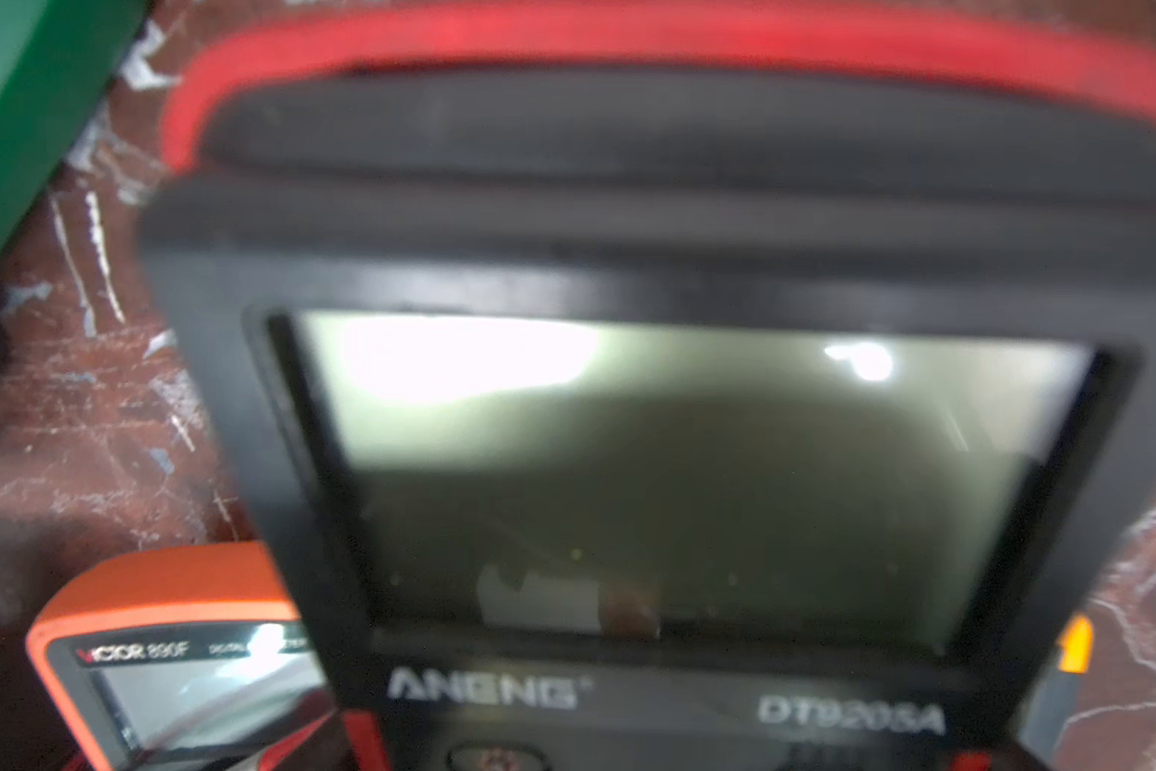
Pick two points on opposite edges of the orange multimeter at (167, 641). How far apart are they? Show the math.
Physical size: about 5.9 cm
Opposite edges: (122, 556), (232, 762)
Apparent size = sqrt((232 - 122)^2 + (762 - 556)^2) = 234 px
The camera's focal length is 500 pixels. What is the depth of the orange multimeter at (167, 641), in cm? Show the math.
Distance from the camera = focal length * physical size / apparent size = 500 * 5.9 / 234 = 12.6 cm
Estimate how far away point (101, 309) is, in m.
0.143
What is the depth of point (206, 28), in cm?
12.5
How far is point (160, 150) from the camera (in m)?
0.133
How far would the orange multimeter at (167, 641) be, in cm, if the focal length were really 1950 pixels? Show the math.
Distance from the camera = focal length * physical size / apparent size = 1950 * 5.9 / 234 = 49.2 cm
